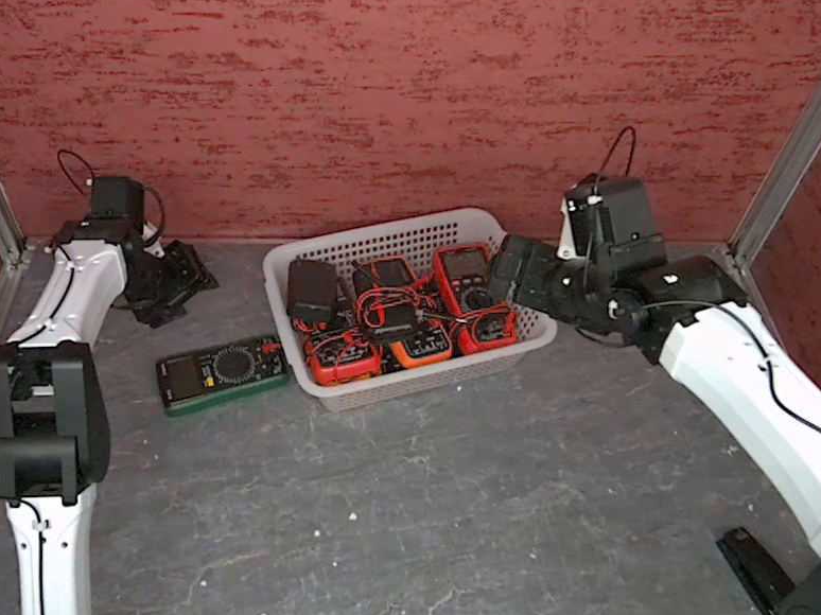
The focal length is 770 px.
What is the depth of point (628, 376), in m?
1.08
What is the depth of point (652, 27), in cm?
97.9
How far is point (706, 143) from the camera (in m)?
1.13
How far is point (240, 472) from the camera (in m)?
0.98
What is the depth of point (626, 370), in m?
1.09
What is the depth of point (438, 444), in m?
1.01
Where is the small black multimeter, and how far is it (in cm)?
(387, 295), 96.9 cm
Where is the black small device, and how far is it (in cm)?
(310, 288), 106.1 cm
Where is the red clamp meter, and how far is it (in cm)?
(485, 317), 101.5 cm
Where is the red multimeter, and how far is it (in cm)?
(338, 354), 98.1 cm
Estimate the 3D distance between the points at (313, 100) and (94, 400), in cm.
57.5
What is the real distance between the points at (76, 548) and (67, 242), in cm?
30.8
